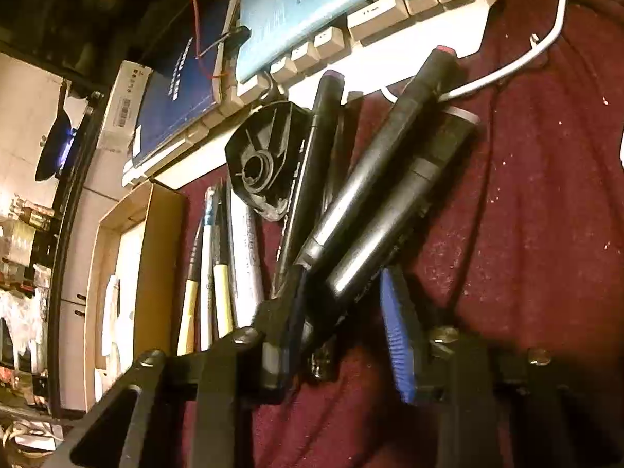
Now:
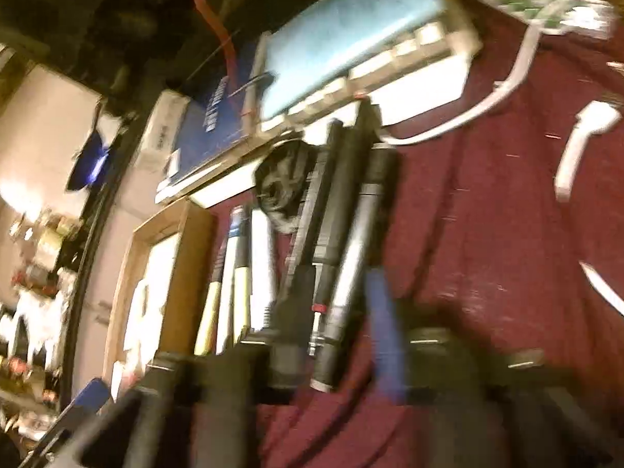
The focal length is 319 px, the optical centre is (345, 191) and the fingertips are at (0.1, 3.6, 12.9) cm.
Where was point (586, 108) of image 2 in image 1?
out of view
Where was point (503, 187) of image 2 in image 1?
[552, 159]
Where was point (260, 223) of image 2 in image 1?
[237, 208]
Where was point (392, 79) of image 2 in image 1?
[399, 28]
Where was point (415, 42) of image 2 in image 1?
out of view
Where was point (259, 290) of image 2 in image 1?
[242, 289]
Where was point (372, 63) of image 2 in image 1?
[374, 8]
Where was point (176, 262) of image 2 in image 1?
[144, 258]
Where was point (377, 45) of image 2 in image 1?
out of view
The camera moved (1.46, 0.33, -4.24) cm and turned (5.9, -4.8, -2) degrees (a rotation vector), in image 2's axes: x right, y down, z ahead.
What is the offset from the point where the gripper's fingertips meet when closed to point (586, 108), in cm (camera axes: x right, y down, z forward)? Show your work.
Same point in image 1: out of view, so can't triangulate
Depth by eye ≈ 12.3 cm
Right of the camera ≈ 12.2 cm
Down from the camera ≈ -4.2 cm
From the fingertips = (right, down, depth) - fingertips = (12.2, -4.2, 12.3) - (0.1, 3.6, 12.9) = (12.1, -7.8, -0.6) cm
If I closed now, would that point be between the fingertips? no
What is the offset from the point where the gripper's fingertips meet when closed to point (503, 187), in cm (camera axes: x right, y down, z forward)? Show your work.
Same point in image 1: (552, 159)
Lens distortion: too large to triangulate
Depth by eye ≈ 14.1 cm
Right of the camera ≈ 7.6 cm
Down from the camera ≈ -0.2 cm
From the fingertips = (right, down, depth) - fingertips = (7.6, -0.2, 14.1) - (0.1, 3.6, 12.9) = (7.5, -3.8, 1.2) cm
If I closed now, would that point be between the fingertips? no
